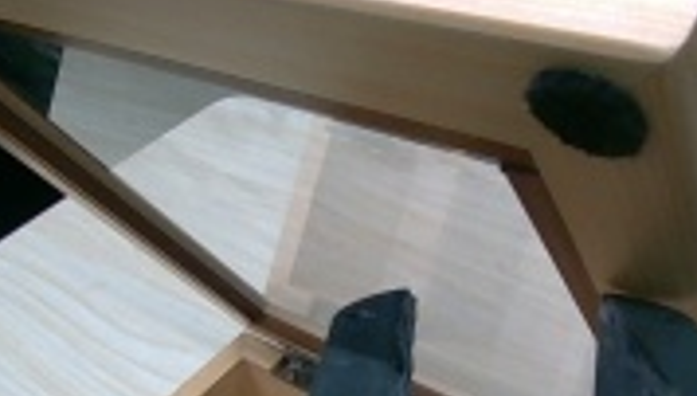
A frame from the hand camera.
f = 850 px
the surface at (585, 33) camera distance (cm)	7
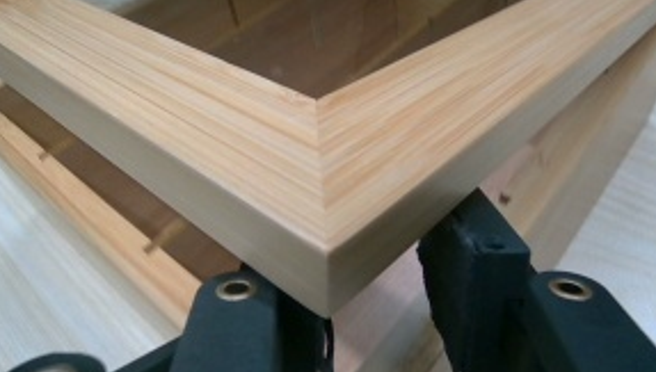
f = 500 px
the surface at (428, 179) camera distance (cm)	7
